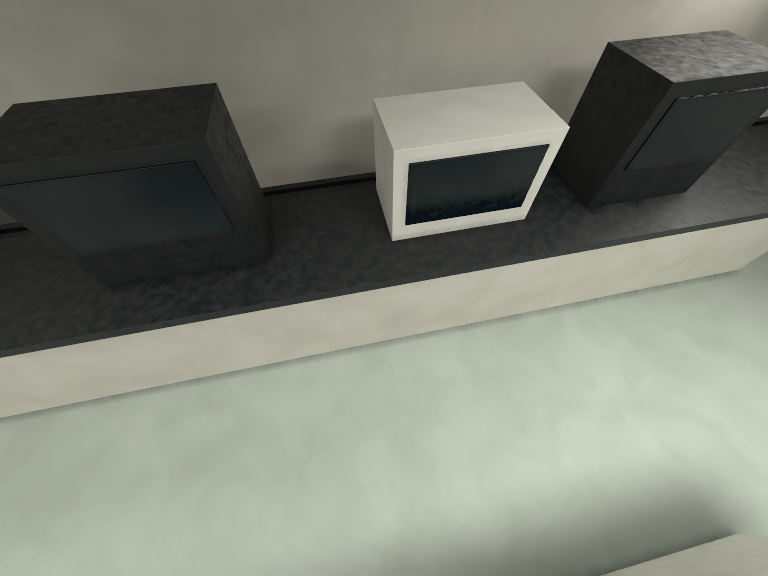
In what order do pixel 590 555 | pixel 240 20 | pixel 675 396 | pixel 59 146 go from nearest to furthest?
1. pixel 59 146
2. pixel 240 20
3. pixel 590 555
4. pixel 675 396

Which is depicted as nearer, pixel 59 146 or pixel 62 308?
pixel 59 146

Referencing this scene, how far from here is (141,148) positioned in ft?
3.048

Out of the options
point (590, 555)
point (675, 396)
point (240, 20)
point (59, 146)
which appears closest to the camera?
point (59, 146)

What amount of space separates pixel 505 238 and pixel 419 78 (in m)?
0.949

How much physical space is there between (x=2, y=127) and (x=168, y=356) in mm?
1080

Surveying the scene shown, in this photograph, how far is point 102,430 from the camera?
1758 millimetres

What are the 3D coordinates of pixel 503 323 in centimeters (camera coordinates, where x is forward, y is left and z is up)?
(210.7, -82.1, -24.4)

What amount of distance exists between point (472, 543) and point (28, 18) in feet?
9.357

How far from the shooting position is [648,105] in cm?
122.1

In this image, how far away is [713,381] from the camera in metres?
1.871

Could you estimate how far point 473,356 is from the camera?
197.8 centimetres

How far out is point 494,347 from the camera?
2.011 meters

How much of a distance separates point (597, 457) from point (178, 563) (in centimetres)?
215.6

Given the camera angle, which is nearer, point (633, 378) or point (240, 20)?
point (240, 20)

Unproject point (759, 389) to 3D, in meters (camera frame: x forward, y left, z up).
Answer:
(1.842, -2.256, -0.610)

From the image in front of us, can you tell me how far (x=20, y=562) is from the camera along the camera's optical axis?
144.2cm

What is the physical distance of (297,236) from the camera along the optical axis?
1534 mm

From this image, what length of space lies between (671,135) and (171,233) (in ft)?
6.925

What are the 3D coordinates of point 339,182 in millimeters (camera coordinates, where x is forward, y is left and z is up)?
(1733, 252, 596)

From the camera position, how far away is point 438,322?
1.967 m

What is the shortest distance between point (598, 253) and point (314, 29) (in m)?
1.782

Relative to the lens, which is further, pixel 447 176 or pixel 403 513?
pixel 403 513
